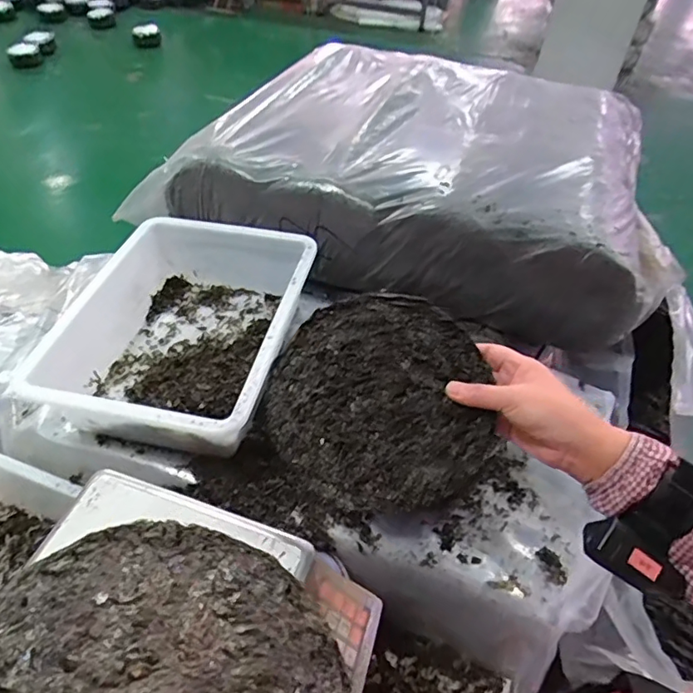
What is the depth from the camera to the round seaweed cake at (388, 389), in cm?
48.4
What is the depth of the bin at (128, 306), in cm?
73.4
